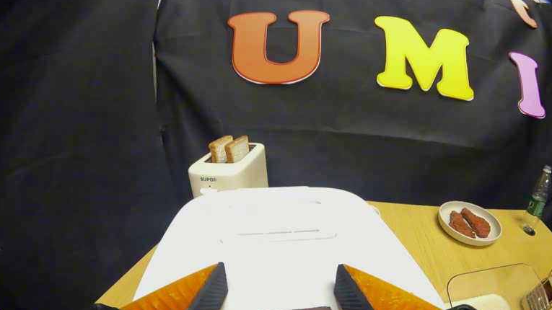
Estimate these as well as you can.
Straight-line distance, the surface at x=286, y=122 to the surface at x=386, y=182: 37.3 cm.
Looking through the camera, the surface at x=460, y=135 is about 55.3 cm away.
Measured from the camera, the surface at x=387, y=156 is 63.0 cm away.
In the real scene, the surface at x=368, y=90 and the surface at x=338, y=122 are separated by 13.8 cm, point to point.
